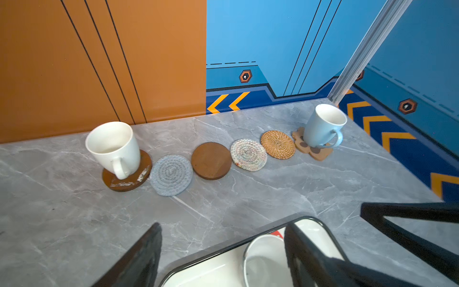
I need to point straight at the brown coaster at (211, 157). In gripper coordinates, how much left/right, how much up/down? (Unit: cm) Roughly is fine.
3 left, 15 down
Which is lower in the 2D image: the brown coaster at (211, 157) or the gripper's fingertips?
the gripper's fingertips
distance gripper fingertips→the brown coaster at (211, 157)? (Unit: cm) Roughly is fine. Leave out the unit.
34
